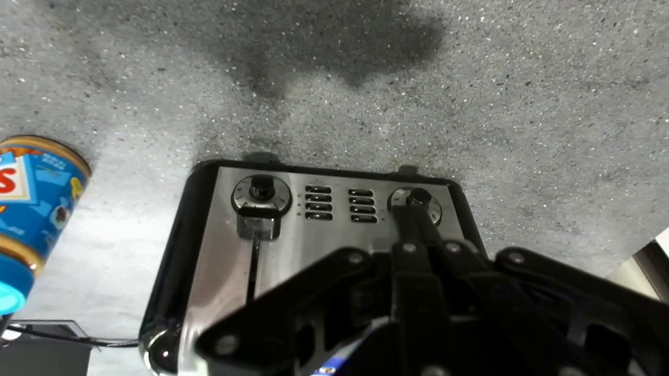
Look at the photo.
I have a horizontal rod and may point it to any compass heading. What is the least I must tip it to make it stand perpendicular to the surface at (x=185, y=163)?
90°
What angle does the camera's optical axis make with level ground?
42°
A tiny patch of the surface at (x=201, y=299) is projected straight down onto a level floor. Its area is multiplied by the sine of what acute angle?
5°
